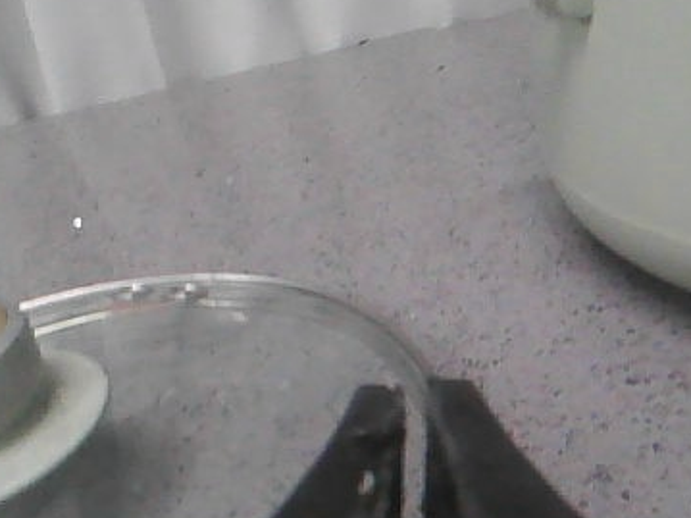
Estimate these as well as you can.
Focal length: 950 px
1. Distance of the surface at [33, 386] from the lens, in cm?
25.0
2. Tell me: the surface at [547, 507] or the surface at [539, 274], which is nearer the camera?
surface at [547, 507]
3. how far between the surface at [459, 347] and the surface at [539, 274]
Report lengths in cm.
5.0
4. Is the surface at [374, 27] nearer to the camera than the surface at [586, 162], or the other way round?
surface at [586, 162]
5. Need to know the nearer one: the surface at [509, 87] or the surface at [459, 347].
surface at [459, 347]
